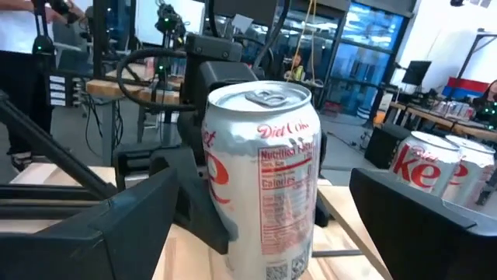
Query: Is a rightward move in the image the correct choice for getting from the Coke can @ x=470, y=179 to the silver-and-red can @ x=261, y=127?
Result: no
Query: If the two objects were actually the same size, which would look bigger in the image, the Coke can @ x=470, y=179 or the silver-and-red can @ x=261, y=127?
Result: the silver-and-red can
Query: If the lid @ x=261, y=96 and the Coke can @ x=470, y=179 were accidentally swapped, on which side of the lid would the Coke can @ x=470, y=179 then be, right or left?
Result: left
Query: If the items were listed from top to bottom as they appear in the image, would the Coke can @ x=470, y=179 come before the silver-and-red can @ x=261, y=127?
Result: no
